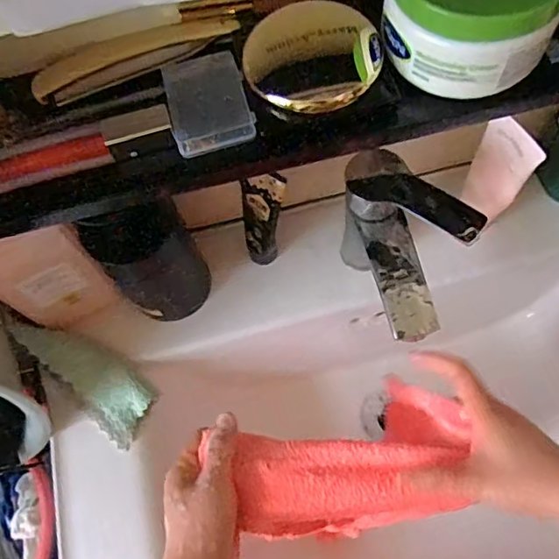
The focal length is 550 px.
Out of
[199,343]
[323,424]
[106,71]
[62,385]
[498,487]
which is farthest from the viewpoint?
[323,424]

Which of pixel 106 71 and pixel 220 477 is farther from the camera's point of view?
pixel 220 477

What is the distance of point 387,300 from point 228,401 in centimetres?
27.9

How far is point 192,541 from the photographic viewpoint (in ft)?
1.26

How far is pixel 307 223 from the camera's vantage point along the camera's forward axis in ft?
1.90

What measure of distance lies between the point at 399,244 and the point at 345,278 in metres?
0.13

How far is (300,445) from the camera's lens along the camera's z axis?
1.436 feet

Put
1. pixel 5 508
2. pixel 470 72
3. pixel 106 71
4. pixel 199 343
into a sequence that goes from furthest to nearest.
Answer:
pixel 5 508
pixel 199 343
pixel 106 71
pixel 470 72

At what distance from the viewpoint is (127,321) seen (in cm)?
57.2

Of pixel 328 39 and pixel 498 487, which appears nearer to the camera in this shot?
pixel 328 39

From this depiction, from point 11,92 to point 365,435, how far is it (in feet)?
1.75

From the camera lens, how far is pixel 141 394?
0.55 m

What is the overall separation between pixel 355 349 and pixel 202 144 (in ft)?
1.34

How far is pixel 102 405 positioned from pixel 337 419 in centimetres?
28.5

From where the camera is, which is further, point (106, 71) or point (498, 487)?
point (498, 487)

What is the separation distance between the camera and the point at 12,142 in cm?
32.3

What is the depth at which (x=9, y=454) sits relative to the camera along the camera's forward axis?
0.56 meters

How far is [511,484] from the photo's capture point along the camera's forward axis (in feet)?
1.24

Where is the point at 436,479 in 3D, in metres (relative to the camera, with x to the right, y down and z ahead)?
(0.111, 0.142, 0.391)

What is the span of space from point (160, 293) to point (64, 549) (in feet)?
0.82

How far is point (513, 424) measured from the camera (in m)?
0.39

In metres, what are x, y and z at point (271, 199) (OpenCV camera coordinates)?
(-0.007, -0.070, 0.484)

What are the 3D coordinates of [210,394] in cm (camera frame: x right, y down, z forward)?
(-8.0, 13.4, 64.5)
